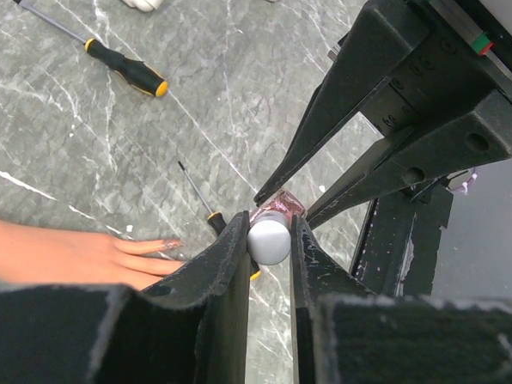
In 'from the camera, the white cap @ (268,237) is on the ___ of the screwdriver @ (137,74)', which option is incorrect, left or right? left
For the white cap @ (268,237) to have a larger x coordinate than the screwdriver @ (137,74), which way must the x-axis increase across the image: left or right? right
